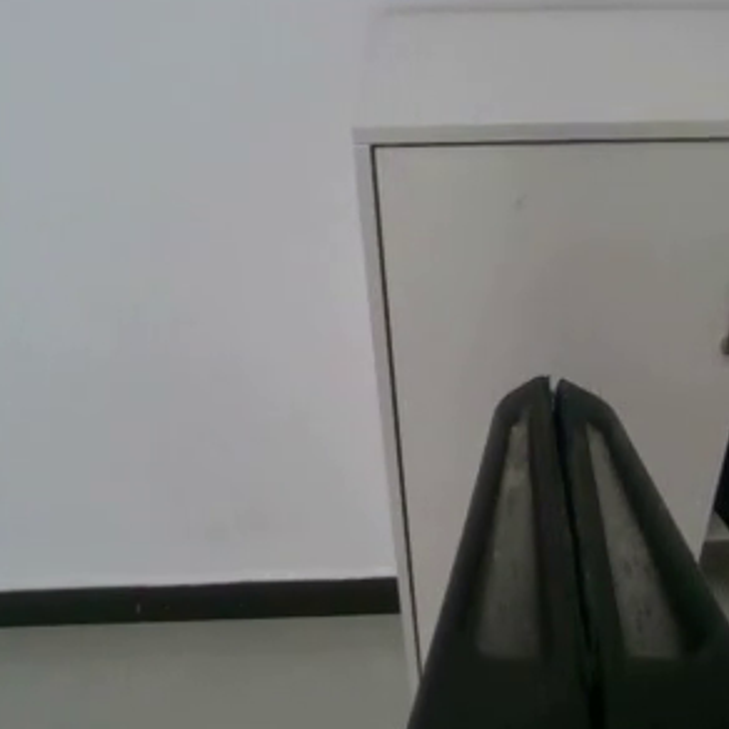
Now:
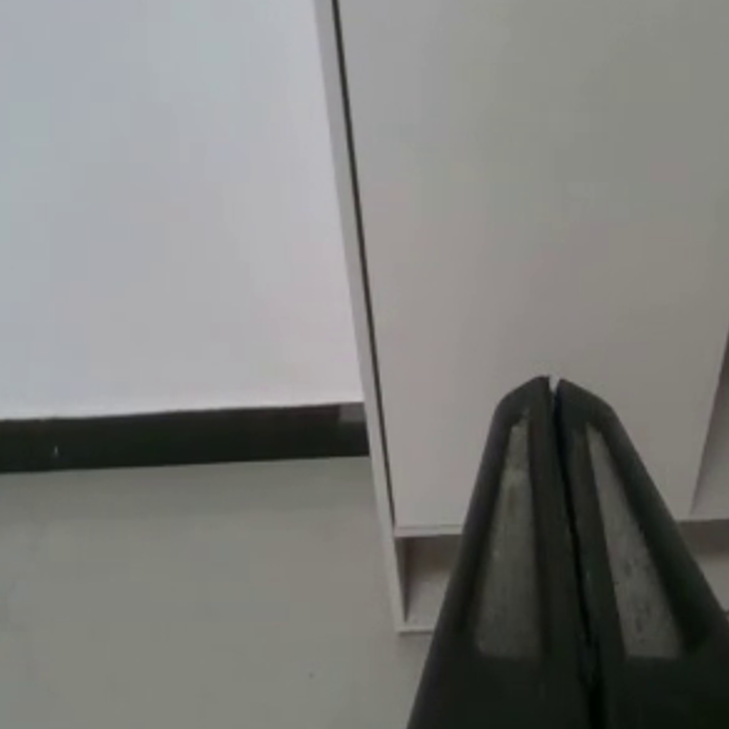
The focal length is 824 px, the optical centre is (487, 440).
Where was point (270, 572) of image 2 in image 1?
[322, 727]
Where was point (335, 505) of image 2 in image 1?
[374, 662]
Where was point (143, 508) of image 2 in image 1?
[215, 660]
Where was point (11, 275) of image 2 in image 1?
[116, 488]
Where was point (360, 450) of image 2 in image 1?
[394, 610]
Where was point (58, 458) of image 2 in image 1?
[143, 613]
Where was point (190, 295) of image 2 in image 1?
[260, 501]
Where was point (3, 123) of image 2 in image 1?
[120, 389]
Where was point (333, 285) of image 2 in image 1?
[377, 497]
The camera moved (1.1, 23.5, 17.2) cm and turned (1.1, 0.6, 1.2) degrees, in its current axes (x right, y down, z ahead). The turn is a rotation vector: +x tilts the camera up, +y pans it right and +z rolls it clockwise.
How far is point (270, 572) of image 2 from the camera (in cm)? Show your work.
Same point in image 1: (322, 727)
Lens distortion: small
With the camera's turn undone = (322, 727) rotated by (-1.1, -0.6, -1.2) degrees = (318, 749)
Parallax in y = 749 - 572 = 177 px
Pixels from centre = 749 - 440 = 309 px
Depth = (focal length * move down - pixels from centre * move ahead) / parallax = (824 * 23.5 - 309 * 17.2) / 177 = (19364 - 5314.8) / 177 = 14049.2 / 177 = 79.4 cm
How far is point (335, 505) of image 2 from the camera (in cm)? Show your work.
Same point in image 1: (374, 662)
Lens distortion: small
With the camera's turn undone = (374, 662) rotated by (-1.1, -0.6, -1.2) degrees = (369, 682)
Parallax in y = 682 - 505 = 177 px
Pixels from centre = 682 - 440 = 242 px
Depth = (focal length * move down - pixels from centre * move ahead) / parallax = (824 * 23.5 - 242 * 17.2) / 177 = (19364 - 4162.4) / 177 = 15201.6 / 177 = 85.9 cm
